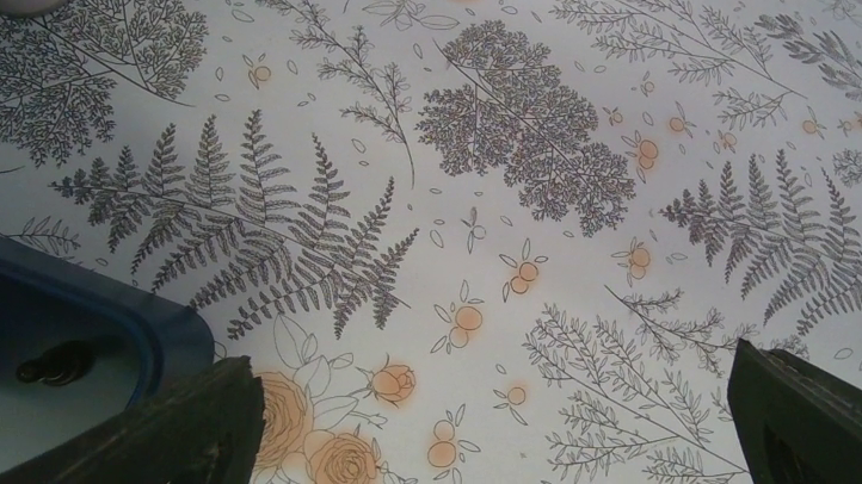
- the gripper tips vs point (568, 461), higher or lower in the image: Higher.
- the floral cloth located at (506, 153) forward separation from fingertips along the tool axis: 7 inches.
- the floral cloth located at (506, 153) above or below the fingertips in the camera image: Above.
